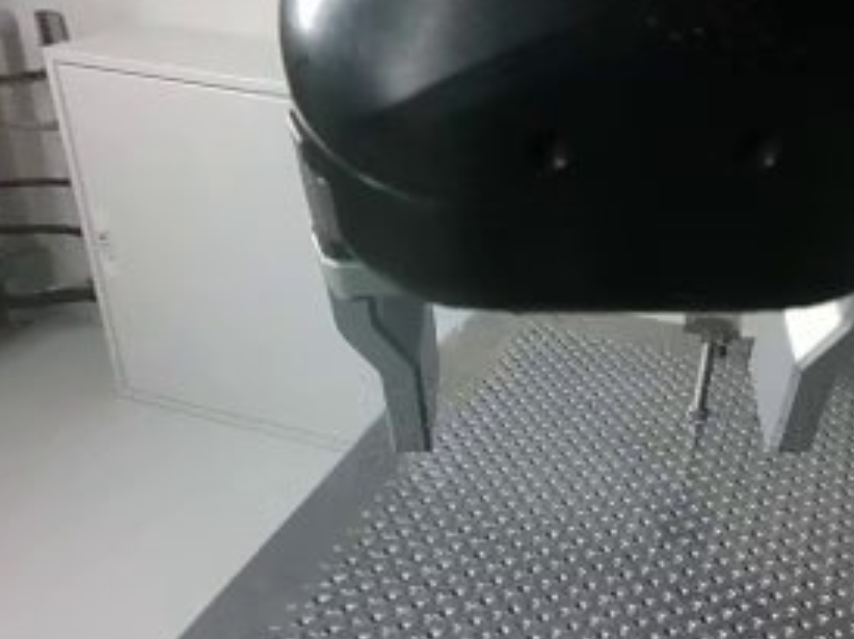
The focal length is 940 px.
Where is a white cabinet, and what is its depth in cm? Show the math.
Position in the image: (201, 244)
Endpoints: (141, 33), (261, 426)
Size in the image = sqrt((261 - 141)**2 + (426 - 33)**2) = 411 px
Real size ~ 75.8 cm
Depth = focal length * real size / size in the image = 940 * 75.8 / 411 = 173.4 cm
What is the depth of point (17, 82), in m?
1.922
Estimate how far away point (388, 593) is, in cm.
62.6
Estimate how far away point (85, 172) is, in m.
1.717
